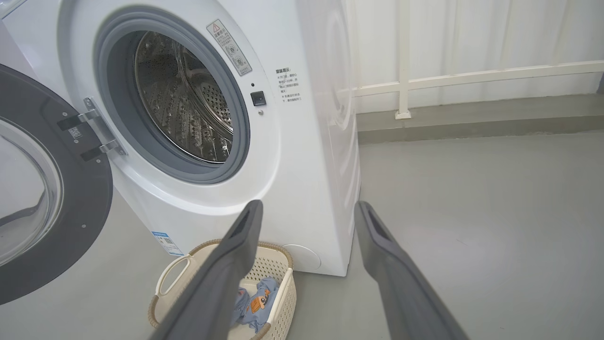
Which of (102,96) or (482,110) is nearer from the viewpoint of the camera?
(102,96)

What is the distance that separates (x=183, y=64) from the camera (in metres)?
0.746

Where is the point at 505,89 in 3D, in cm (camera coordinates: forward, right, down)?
(108.9, 100.3, -48.2)

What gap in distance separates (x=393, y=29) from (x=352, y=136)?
704 millimetres

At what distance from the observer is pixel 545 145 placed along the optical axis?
33.44 inches

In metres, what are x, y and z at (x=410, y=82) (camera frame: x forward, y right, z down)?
(1.100, 0.530, -0.503)

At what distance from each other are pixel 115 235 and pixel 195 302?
48.57 inches

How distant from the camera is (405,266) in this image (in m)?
0.071

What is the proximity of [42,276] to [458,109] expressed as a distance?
1.593 metres

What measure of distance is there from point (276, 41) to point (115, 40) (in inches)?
12.26

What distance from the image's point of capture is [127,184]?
1.965ft

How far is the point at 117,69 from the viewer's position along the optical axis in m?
0.456

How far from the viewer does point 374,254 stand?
81 mm

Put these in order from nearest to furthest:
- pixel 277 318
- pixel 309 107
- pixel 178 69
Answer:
pixel 309 107
pixel 277 318
pixel 178 69

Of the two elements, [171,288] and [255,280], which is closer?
[171,288]

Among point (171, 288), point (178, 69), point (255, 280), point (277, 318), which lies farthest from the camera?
point (178, 69)

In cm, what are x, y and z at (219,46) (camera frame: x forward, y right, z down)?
(34.8, -12.3, -21.4)

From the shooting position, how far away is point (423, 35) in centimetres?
101.0

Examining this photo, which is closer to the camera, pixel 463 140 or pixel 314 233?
pixel 314 233

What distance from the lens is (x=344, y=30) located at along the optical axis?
0.557 metres

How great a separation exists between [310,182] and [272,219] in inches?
5.71

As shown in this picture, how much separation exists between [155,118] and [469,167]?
1037 millimetres

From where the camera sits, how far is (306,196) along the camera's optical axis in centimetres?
44.4
